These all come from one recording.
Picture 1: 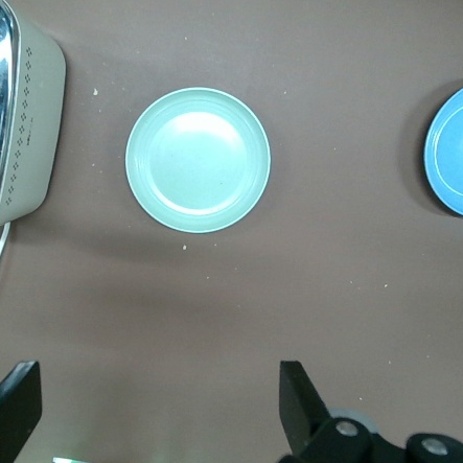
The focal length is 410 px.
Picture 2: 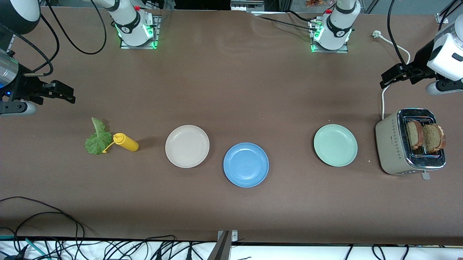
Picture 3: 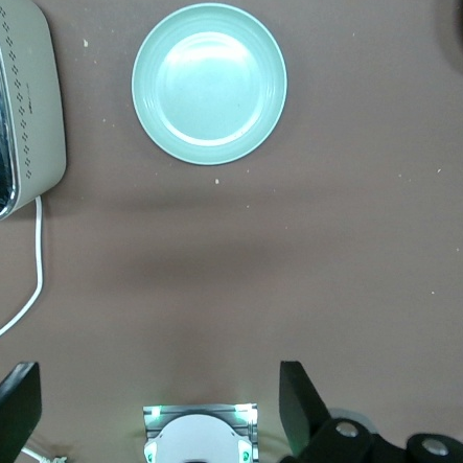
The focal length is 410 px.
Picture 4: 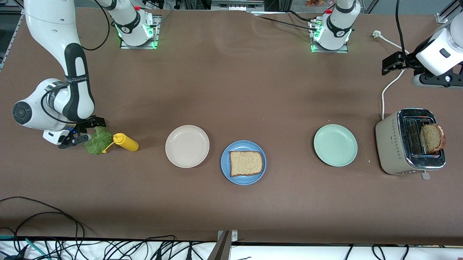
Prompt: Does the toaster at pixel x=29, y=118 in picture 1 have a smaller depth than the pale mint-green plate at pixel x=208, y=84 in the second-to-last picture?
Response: Yes

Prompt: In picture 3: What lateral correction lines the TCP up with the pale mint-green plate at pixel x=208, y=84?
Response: 3.7 centimetres right

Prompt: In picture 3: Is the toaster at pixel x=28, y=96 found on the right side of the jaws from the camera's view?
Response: No

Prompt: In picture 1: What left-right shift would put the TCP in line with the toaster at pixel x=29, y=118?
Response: 16.4 centimetres left

